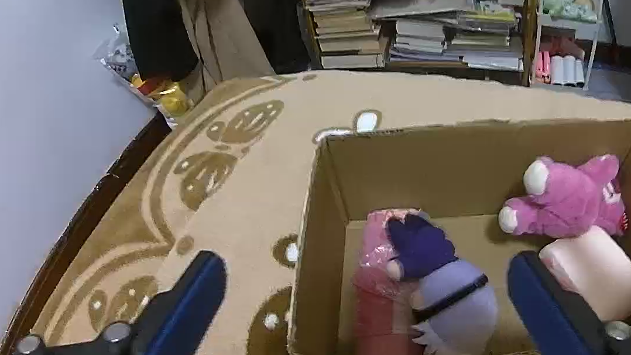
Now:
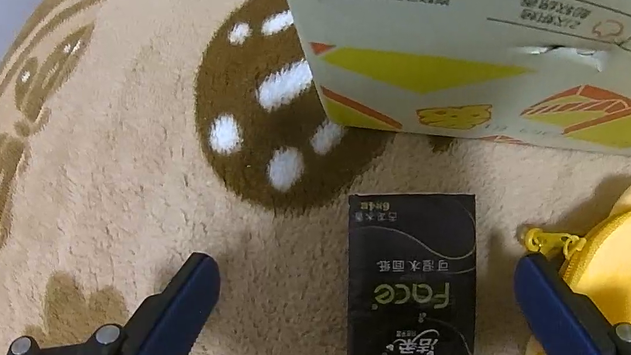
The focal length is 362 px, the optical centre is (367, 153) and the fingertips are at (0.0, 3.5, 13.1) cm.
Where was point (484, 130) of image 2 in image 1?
out of view
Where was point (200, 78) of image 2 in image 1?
[249, 348]
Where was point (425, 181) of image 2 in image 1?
out of view
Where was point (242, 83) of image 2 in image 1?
out of view
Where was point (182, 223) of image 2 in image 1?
out of view
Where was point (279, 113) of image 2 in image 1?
out of view
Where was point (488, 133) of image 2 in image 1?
out of view
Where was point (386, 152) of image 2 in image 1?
out of view
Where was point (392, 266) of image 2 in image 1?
out of view
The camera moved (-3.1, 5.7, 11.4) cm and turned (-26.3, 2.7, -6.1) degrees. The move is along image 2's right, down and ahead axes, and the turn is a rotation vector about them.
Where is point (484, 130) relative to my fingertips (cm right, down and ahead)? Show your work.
Same point in image 1: out of view, so can't triangulate
Estimated depth ≈ 14.1 cm
Right of the camera = (x - centre x) · depth / focal length = (484 - 367) · 14.1 / 362 = 4.6 cm
Down from the camera = (y - centre y) · depth / focal length = (130 - 153) · 14.1 / 362 = -0.9 cm
Offset = (right, down, depth) - fingertips = (4.6, -0.9, 14.1) - (0.0, 3.5, 13.1) = (4.6, -4.4, 1.0) cm
Between the fingers? no
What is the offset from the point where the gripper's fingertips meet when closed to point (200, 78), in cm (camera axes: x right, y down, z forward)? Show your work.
Same point in image 1: (249, 348)
Lens distortion: too large to triangulate
Estimated depth ≈ 16.5 cm
Right of the camera ≈ -8.3 cm
Down from the camera ≈ -3.7 cm
Offset = (right, down, depth) - fingertips = (-8.3, -3.7, 16.5) - (0.0, 3.5, 13.1) = (-8.3, -7.2, 3.4) cm
Between the fingers? no
